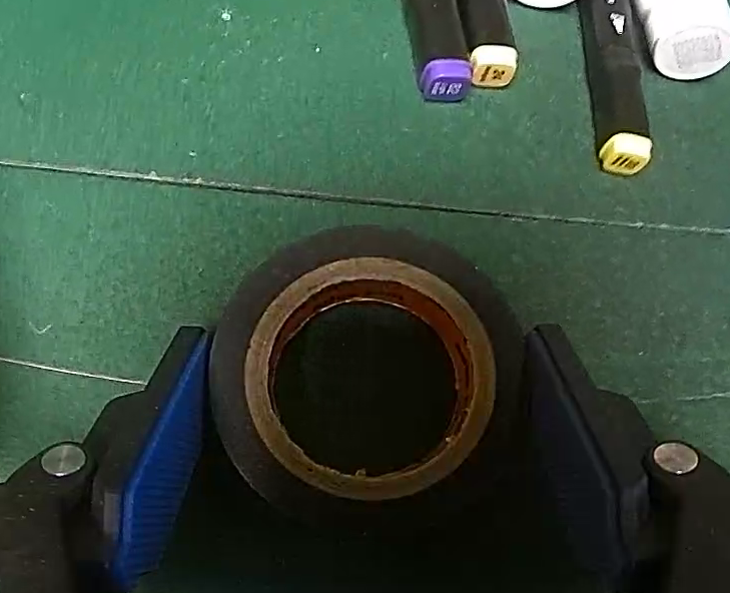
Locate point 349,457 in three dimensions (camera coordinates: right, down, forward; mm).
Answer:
(-3, 34, 126)

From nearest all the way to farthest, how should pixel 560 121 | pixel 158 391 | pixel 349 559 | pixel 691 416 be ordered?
pixel 158 391, pixel 349 559, pixel 691 416, pixel 560 121

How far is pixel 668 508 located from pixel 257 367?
0.072 metres

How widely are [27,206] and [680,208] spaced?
17.2 centimetres

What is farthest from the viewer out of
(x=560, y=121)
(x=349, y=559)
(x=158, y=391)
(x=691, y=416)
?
(x=560, y=121)

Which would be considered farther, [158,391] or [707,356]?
[707,356]

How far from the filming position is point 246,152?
0.467 feet

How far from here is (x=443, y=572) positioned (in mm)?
121

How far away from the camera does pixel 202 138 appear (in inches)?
5.58

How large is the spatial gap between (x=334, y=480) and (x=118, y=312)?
59mm

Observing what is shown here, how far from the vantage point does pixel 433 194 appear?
0.482ft

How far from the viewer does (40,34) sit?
0.468ft

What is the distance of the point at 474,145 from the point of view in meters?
0.154

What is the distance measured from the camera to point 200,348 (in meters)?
0.113

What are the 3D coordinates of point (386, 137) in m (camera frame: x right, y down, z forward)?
(0.005, -0.039, 0.150)

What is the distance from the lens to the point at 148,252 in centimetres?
13.1

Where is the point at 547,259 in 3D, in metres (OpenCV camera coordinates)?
(0.045, -0.008, 0.147)

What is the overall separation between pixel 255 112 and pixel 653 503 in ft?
0.401

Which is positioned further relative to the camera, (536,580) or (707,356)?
(707,356)

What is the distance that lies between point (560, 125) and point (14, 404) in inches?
6.04

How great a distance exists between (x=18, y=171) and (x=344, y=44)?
92 mm

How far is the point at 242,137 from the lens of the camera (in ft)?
0.470
